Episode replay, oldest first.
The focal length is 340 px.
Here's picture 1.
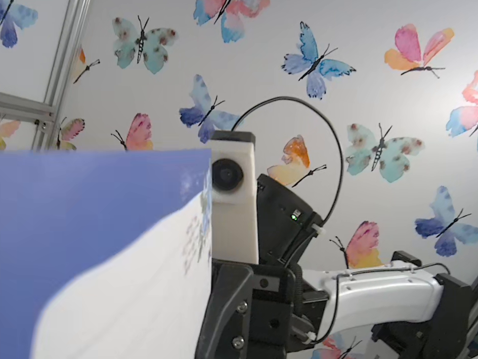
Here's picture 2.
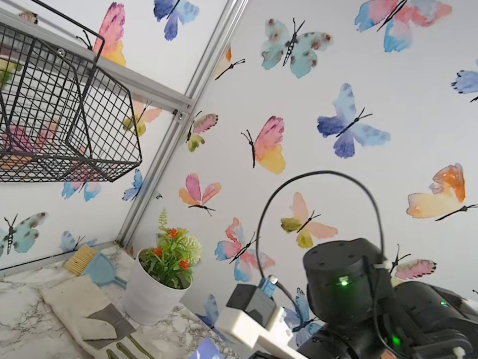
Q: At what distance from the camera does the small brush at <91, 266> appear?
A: 716 mm.
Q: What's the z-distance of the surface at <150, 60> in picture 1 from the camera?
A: 779 mm.
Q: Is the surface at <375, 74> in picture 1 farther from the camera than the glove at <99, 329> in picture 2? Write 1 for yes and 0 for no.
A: 1
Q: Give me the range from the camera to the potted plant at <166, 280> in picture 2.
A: 666 mm.
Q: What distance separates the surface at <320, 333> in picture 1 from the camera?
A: 321 mm.
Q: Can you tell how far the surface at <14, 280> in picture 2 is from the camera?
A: 557 mm.
